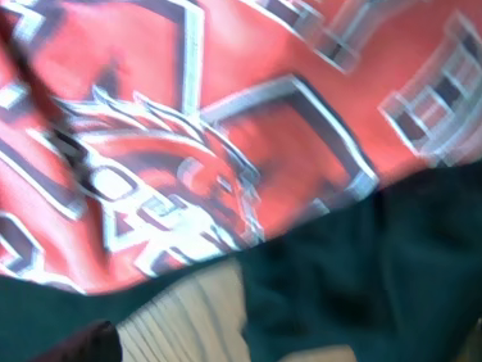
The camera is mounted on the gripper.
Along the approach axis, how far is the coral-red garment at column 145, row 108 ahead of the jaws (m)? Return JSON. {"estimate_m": 0.08}
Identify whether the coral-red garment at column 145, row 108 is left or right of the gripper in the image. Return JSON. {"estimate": "left"}
